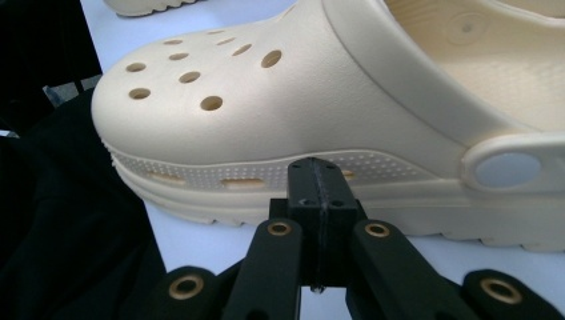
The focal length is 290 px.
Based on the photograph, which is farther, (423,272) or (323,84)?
(323,84)

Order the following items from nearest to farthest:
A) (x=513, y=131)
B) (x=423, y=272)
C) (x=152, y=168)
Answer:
1. (x=423, y=272)
2. (x=513, y=131)
3. (x=152, y=168)

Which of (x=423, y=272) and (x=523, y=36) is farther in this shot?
(x=523, y=36)

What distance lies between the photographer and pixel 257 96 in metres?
0.123

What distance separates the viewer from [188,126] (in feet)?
0.435

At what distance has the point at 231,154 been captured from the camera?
132 mm

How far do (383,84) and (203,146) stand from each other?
0.081 m

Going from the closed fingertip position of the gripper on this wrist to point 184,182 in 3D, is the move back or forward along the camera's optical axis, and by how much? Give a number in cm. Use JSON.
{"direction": "forward", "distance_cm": 3.7}

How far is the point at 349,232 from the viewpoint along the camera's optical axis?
3.02 inches

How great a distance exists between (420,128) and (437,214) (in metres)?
0.038

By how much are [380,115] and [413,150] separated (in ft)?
0.068

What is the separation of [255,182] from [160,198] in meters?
0.069

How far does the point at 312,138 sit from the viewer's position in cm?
10.0

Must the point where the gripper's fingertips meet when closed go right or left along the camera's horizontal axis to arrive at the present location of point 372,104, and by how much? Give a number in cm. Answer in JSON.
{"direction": "right", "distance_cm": 2.5}

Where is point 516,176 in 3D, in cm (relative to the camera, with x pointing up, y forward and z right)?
(-0.6, 11.1, 9.0)

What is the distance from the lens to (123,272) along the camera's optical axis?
25.5 cm

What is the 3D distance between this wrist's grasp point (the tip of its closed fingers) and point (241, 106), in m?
0.042

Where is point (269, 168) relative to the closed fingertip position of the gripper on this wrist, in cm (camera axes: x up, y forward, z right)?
(0.3, 0.5, -1.4)

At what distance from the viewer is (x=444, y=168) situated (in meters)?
0.118

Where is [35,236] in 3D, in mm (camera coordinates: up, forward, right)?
(-66, 246, -211)

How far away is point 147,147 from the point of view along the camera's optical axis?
14.2 centimetres

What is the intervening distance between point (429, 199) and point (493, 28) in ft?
0.505

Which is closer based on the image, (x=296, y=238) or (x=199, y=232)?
(x=296, y=238)

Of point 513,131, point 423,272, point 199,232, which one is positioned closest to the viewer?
point 423,272

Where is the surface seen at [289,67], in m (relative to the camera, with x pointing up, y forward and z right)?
(0.036, 0.113, 0.003)

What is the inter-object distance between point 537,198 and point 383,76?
66mm

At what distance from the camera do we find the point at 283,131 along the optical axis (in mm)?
114
